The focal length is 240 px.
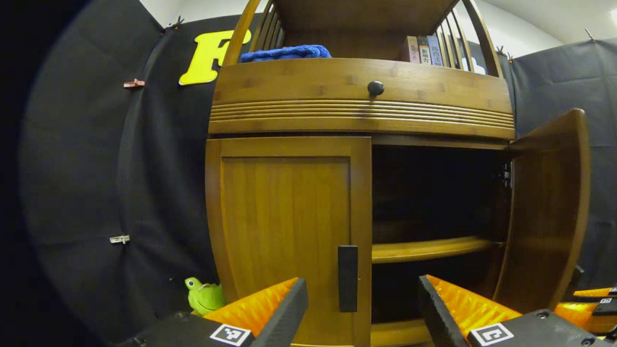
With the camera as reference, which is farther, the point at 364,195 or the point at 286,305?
the point at 364,195

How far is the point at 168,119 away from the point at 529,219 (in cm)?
116.5

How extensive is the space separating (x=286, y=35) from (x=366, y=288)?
0.979 meters

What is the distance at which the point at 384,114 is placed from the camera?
348mm

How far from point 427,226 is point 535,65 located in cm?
124.6

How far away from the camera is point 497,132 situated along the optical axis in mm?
313

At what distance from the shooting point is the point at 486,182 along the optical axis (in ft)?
1.270

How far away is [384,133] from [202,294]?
2.037 feet

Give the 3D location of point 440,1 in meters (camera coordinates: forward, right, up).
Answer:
(0.451, 0.369, 0.633)

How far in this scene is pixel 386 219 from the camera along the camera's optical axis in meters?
0.630

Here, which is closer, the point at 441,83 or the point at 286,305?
the point at 286,305

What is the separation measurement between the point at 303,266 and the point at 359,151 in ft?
0.795

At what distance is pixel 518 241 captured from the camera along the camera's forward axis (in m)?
0.263

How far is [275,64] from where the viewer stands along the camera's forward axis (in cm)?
37.9

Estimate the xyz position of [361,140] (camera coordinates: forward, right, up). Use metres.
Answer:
(0.355, 0.082, 0.060)

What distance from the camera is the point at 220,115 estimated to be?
15.03 inches

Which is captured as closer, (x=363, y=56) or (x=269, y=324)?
(x=269, y=324)

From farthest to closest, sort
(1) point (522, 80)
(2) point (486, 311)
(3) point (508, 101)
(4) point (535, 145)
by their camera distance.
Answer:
(1) point (522, 80)
(3) point (508, 101)
(4) point (535, 145)
(2) point (486, 311)

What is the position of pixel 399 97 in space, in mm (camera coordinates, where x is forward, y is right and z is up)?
(345, 146, 146)

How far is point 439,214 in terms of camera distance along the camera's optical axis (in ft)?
2.103

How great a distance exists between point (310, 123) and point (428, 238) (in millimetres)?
347

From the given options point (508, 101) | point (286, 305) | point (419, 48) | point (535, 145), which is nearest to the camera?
point (286, 305)

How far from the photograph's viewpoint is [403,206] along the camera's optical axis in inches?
26.34
